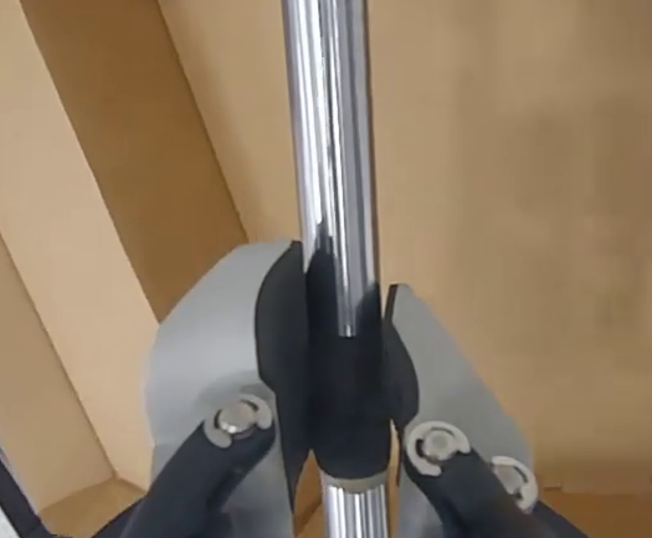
(1) How far away does the box near x=514, y=137 sit from the point where this was shot?
(a) 16.8 inches
(b) 9.1 inches
(c) 57.4 inches
(d) 31.0 inches
Solution: b
(2) How far from the camera would you say point x=524, y=420 is?
(a) 21.2 inches
(b) 10.5 inches
Solution: b
(3) Depth estimate for point x=73, y=35, please.
(a) 6.3 inches
(b) 14.3 inches
(c) 9.5 inches
Solution: c
(4) Distance from camera to point x=260, y=186: does it exceed 6 inches?
(a) Yes
(b) No
Solution: a
